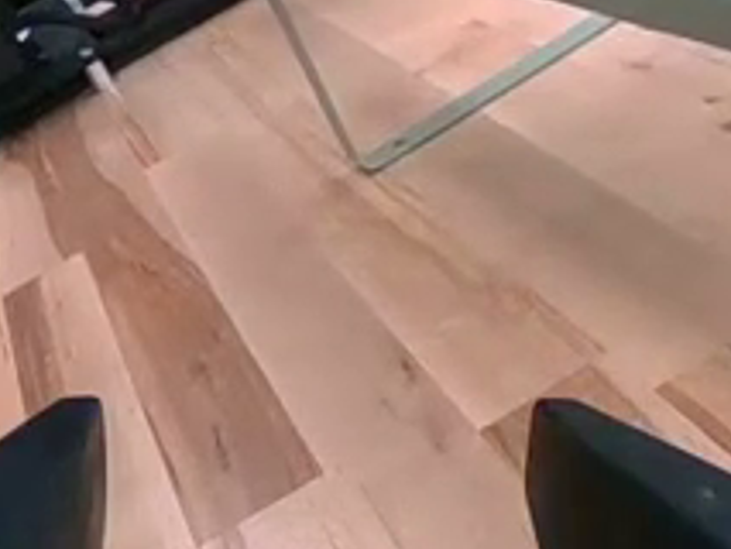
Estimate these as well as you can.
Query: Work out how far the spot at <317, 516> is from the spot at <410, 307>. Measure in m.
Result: Straight line: 0.093 meters.
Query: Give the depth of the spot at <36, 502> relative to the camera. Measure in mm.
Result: 81 millimeters, roughly.
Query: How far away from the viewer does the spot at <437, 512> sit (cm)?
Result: I'd say 31.7 centimeters.
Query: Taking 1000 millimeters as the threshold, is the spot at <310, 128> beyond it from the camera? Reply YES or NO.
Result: NO
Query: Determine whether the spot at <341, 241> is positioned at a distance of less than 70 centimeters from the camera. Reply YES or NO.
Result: YES
